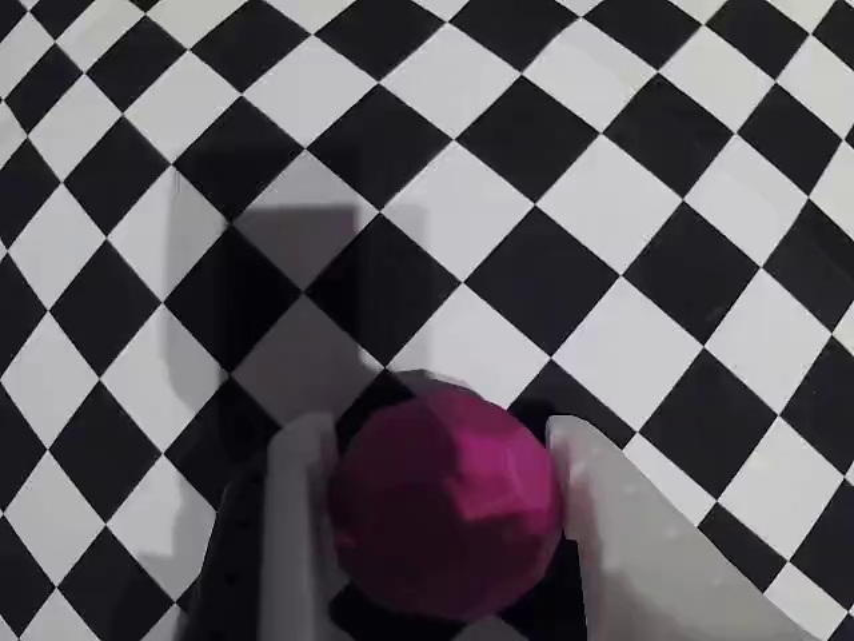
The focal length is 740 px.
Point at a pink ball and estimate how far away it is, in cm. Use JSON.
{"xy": [446, 504], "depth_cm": 9.4}
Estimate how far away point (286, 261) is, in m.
0.129
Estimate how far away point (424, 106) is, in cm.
13.8
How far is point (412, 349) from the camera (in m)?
0.126
